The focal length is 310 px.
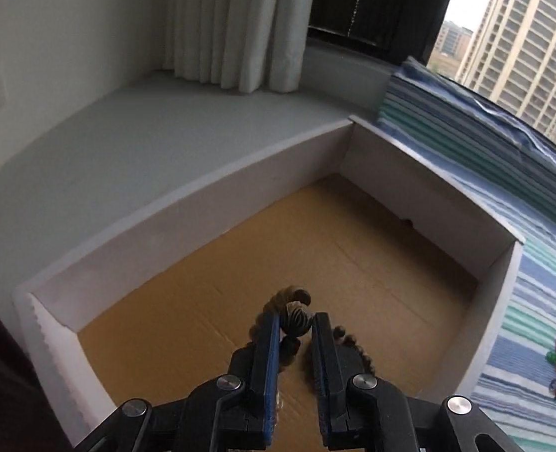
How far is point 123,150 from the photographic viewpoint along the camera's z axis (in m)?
0.487

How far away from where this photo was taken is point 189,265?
34.3 centimetres

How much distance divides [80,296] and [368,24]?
847 mm

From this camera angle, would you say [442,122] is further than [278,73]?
No

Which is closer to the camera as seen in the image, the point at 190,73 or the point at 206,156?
the point at 206,156

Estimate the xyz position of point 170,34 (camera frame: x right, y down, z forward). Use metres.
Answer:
(-0.279, -0.492, 0.644)

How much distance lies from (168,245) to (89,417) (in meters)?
0.195

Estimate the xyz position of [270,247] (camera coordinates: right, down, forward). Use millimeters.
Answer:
(-9, 26, 377)

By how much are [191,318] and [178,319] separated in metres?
0.014

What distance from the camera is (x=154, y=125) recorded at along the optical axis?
0.548 m

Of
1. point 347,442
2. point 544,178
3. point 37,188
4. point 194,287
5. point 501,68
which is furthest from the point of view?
point 501,68

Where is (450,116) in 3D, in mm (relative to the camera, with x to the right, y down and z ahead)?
(383, -252, 585)

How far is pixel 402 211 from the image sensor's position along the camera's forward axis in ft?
1.436

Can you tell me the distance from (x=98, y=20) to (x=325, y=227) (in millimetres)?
661

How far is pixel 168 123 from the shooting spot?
0.556m

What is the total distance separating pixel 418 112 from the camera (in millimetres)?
612

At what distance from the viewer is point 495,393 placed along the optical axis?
268mm

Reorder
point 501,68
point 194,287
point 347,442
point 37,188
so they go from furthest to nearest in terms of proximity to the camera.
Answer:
point 501,68 > point 37,188 > point 194,287 > point 347,442

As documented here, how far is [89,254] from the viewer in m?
0.231

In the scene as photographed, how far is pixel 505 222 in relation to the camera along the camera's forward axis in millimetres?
328

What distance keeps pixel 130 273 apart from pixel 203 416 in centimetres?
26.5

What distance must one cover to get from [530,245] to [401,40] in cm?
57.8

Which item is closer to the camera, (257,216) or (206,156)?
(257,216)
